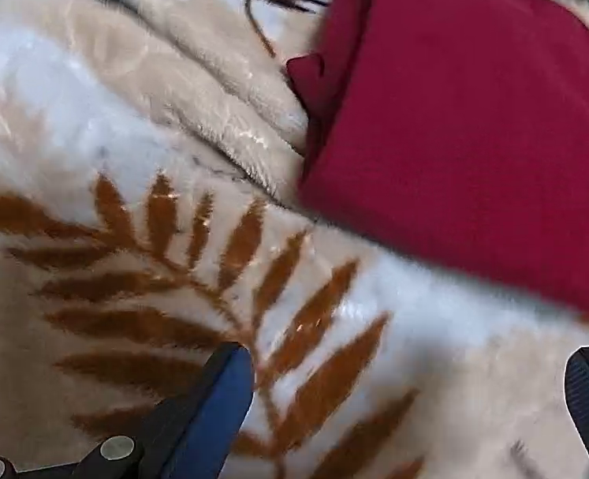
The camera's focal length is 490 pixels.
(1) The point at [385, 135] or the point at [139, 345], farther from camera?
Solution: point at [385, 135]
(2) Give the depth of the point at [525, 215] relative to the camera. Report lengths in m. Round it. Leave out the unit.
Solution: 0.16
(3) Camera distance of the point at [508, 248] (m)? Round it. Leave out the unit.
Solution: 0.16
